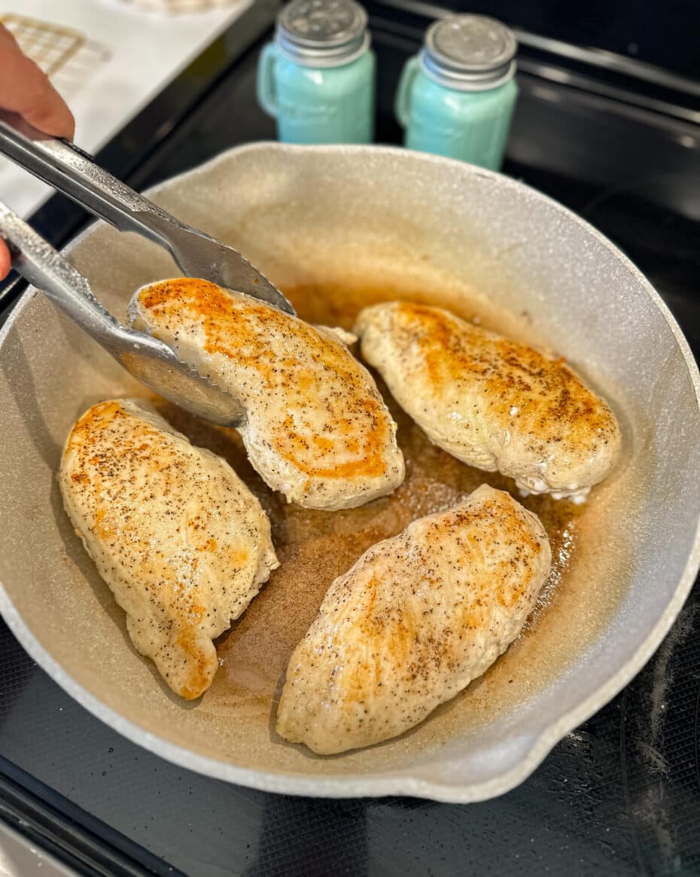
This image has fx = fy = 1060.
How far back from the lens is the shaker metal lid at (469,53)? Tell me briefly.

About 60.0 cm from the camera.

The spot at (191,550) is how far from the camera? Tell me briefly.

Maybe 50.7 cm.

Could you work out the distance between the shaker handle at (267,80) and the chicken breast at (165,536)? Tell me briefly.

Just about 31.8 cm.

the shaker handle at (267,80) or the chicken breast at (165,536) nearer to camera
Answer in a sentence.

That would be the chicken breast.

